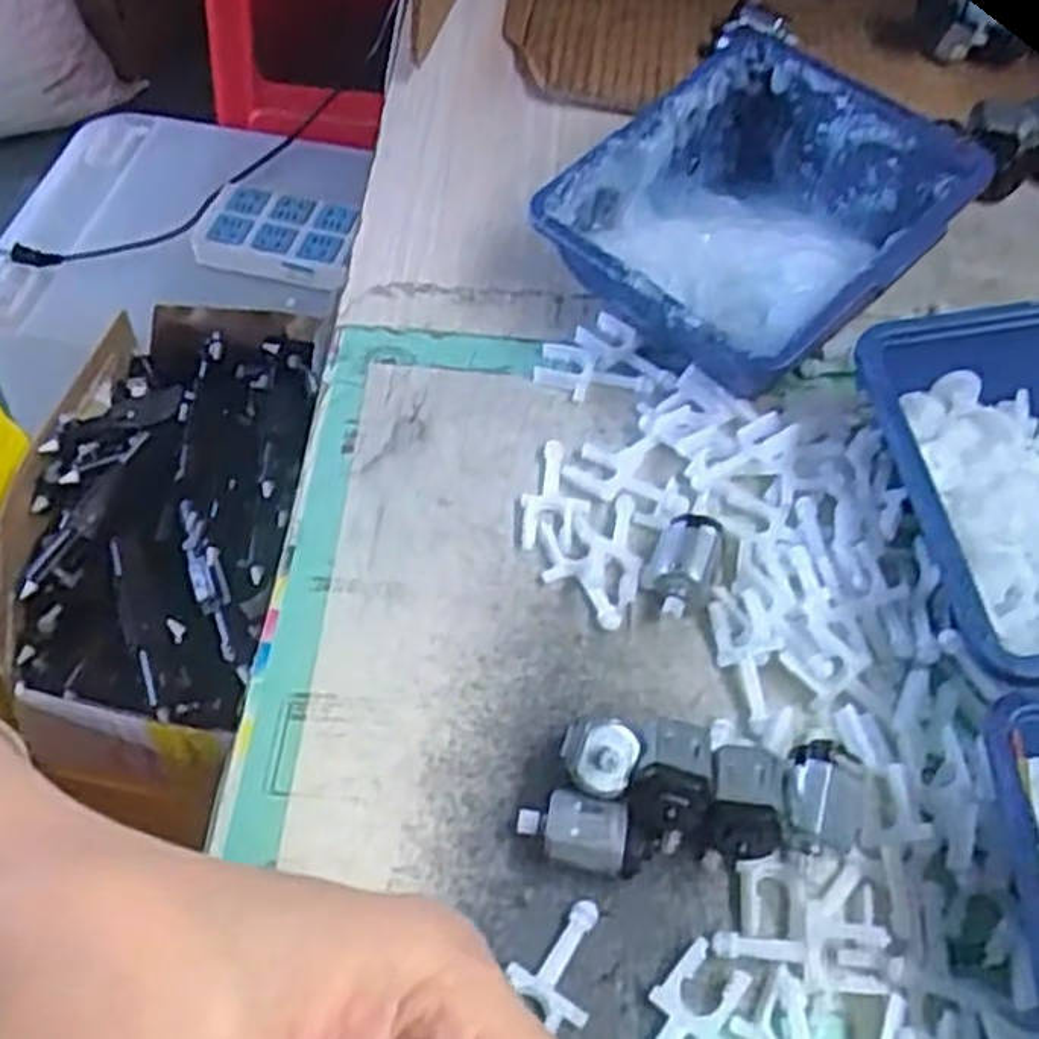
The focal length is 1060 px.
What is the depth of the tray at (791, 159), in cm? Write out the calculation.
Opposite edges: (628, 322), (890, 98)
Real size ≈ 12.2 cm
Size in pixels = √((890 - 628)² + (322 - 98)²) = 345 px
Depth = focal length · real size / size in pixels = 1060 · 12.2 / 345 = 37.5 cm
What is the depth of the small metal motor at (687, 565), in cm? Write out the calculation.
Opposite edges: (707, 516), (662, 615)
Real size ≈ 3.3 cm
Size in pixels = √((707 - 662)² + (615 - 516)²) = 109 px
Depth = focal length · real size / size in pixels = 1060 · 3.3 / 109 = 32.1 cm
